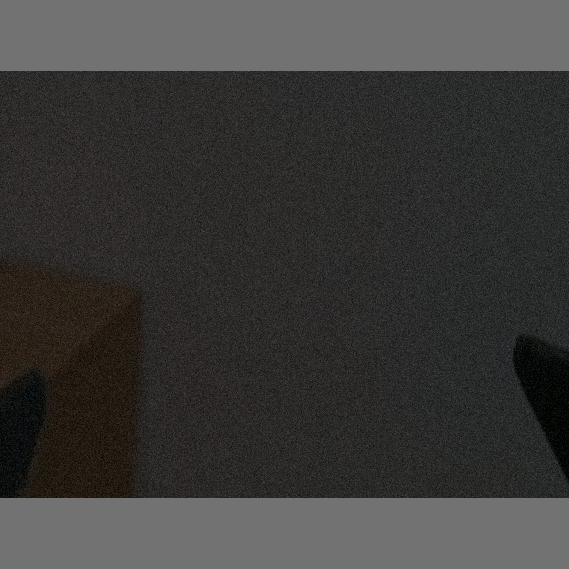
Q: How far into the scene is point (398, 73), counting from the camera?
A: 57.7 cm.
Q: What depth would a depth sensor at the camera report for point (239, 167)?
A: 60.5 cm.
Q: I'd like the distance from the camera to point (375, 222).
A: 60.4 cm.
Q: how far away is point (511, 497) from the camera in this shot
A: 64.6 cm.
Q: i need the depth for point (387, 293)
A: 61.6 cm.
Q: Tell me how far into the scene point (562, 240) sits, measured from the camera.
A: 59.2 cm.
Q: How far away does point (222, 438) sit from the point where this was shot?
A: 66.4 cm.
